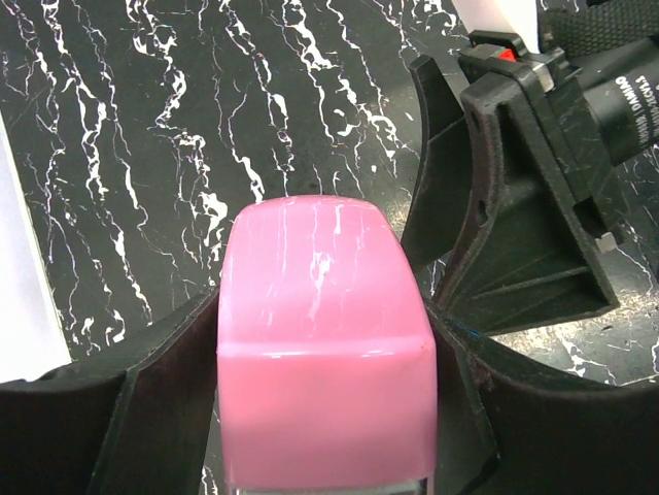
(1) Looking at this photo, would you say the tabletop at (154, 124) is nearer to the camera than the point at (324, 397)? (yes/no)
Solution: no
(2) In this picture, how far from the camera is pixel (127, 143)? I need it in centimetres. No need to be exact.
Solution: about 47 centimeters
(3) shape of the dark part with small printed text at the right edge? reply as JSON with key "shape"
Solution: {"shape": "cylindrical"}
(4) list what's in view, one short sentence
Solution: A glossy pink object between black gripper fingers, a black plastic device with a strap, a flat white item at the left edge, and a dark marbled surface with white veins.
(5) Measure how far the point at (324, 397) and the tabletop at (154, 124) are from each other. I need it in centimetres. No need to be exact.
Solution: about 45 centimeters
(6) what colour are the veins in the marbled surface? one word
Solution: White
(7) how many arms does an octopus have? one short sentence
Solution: An octopus has eight arms.
